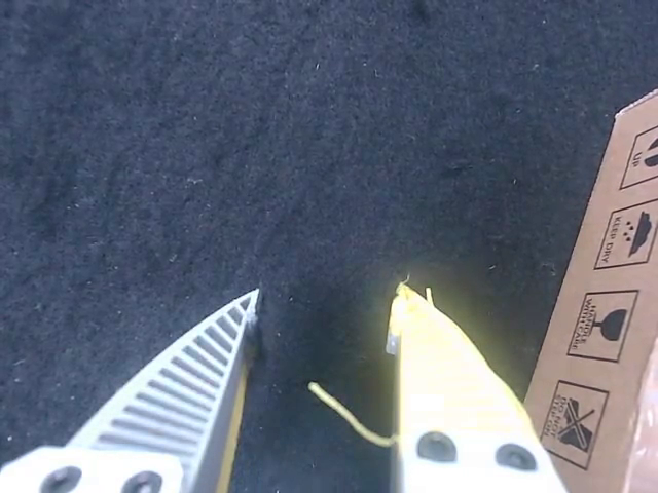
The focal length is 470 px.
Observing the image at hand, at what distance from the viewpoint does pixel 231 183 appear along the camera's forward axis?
0.171 meters

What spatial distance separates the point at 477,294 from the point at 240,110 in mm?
112

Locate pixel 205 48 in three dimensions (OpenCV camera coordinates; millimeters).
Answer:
(-43, -73, 177)

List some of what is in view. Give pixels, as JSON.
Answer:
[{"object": "box wall", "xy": [617, 298]}]

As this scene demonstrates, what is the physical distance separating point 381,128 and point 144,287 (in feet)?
0.344

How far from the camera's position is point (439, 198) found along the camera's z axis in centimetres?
18.0

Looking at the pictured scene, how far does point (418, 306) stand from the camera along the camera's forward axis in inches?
5.21

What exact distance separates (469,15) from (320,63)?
2.63 inches

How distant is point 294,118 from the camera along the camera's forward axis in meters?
0.178

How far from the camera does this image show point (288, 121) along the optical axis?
17.7 centimetres

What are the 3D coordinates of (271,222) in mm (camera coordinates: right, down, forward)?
(-17, -7, 170)

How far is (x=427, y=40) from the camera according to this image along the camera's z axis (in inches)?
7.47

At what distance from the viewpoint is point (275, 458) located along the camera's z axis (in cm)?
15.8

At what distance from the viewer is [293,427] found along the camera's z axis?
0.160 metres

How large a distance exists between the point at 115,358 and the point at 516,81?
18.4 centimetres
